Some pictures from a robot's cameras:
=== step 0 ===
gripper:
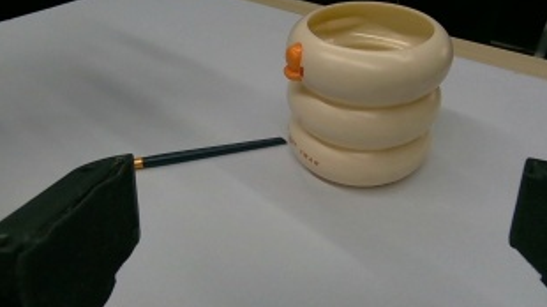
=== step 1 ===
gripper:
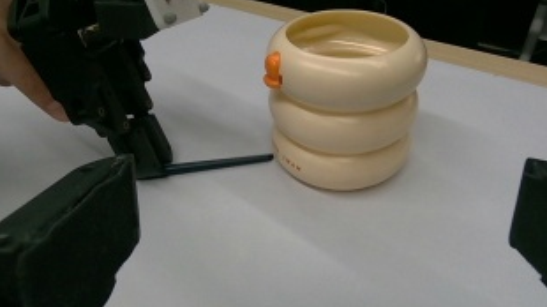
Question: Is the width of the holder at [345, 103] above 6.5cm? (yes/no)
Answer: Yes.

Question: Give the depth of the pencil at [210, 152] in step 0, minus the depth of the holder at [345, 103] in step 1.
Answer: 7.4cm.

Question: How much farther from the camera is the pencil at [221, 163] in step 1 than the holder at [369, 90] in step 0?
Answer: 8.3cm.

